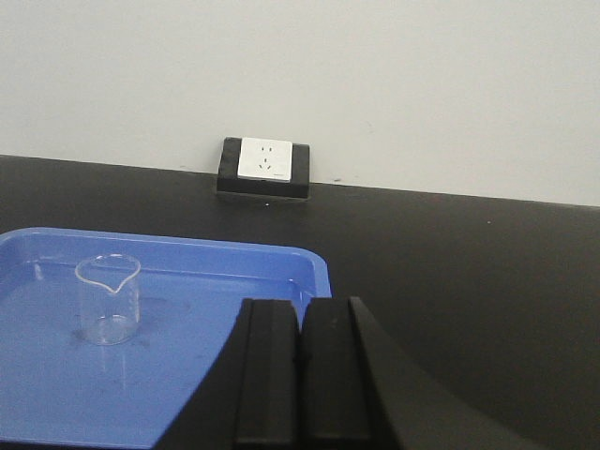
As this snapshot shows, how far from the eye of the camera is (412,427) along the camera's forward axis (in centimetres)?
6.6

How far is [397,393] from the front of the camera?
3.01 inches

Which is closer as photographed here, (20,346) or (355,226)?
(20,346)

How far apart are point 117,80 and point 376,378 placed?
804mm

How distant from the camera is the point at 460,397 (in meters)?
0.38

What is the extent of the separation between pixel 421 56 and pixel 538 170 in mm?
306

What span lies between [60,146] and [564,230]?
85.0 cm

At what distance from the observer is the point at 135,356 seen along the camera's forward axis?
0.38 meters

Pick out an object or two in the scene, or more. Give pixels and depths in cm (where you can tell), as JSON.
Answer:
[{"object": "black tabletop", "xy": [469, 282], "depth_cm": 55.6}, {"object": "pale wall", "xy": [422, 84], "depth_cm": 79.1}, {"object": "beaker", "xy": [108, 300]}, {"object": "wall socket", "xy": [267, 159], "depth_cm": 77.8}, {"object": "blue tray", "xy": [169, 380], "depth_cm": 35.9}]

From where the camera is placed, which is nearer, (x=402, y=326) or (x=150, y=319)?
(x=150, y=319)

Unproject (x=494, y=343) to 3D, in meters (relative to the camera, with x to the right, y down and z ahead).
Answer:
(0.186, 0.129, 0.451)

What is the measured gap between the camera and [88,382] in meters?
0.35

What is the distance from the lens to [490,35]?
30.09 inches

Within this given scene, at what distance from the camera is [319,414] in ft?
0.26

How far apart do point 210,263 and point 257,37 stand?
16.75 inches

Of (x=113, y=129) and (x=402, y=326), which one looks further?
(x=113, y=129)

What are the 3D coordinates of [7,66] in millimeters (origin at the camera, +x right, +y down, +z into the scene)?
(-483, -236, 766)

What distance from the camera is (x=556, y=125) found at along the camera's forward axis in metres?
0.82
